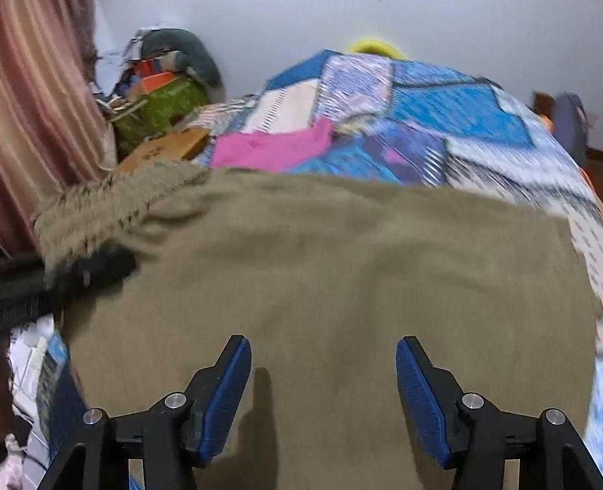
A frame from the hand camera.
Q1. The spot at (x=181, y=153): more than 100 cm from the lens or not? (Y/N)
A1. N

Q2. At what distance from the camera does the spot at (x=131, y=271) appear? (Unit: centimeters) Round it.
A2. The depth is 17 cm.

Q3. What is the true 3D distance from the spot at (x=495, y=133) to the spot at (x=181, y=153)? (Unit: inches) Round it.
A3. The distance is about 29 in.

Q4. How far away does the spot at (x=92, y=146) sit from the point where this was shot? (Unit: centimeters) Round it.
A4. Approximately 136 cm.

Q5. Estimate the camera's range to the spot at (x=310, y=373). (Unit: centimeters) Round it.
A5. 13 cm or so.

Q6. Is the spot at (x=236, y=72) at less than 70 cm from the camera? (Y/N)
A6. N

